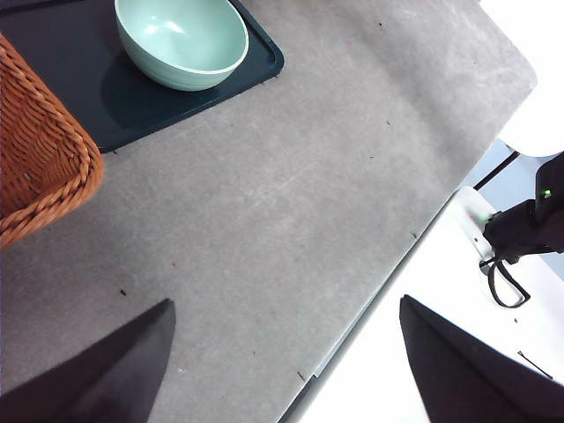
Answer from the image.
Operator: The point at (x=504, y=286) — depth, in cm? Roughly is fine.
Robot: roughly 50 centimetres
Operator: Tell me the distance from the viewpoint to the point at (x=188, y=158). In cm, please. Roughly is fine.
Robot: roughly 37 centimetres
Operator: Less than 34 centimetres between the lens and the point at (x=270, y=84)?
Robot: no
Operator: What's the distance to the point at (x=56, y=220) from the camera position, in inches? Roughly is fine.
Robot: roughly 12 inches
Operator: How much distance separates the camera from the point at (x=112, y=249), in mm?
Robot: roughly 310 millimetres
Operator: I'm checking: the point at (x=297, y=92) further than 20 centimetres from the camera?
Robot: yes
